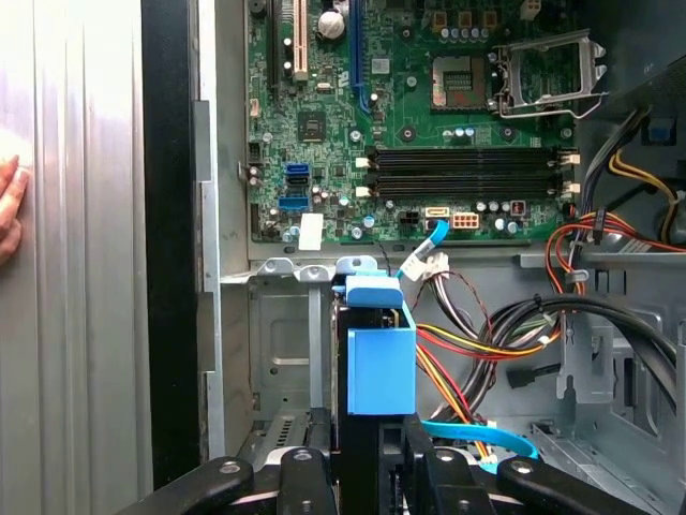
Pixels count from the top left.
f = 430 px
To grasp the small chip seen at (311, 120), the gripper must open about 0.8 inches.
